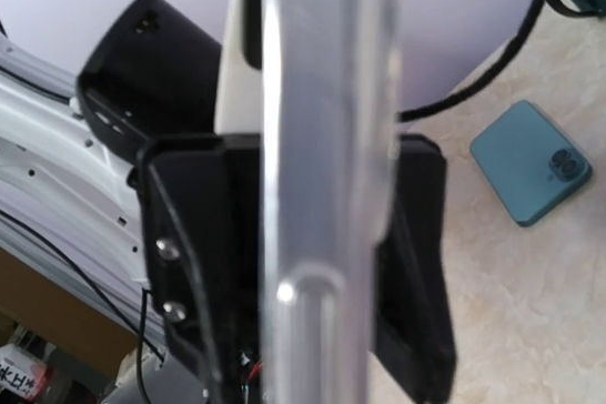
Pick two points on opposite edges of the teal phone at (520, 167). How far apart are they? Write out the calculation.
Physical size ~ 7.1 cm
Opposite edges: (495, 189), (561, 133)
Size in the image = sqrt((561 - 495)**2 + (189 - 133)**2) = 87 px
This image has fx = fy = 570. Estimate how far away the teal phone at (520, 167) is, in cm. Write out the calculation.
Depth = focal length * physical size / size in the image = 570 * 7.1 / 87 = 46.5 cm
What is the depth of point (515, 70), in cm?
55.5
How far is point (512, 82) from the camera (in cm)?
54.9
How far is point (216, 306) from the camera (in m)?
0.126
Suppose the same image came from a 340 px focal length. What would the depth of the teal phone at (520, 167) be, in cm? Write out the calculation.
Depth = focal length * physical size / size in the image = 340 * 7.1 / 87 = 27.7 cm
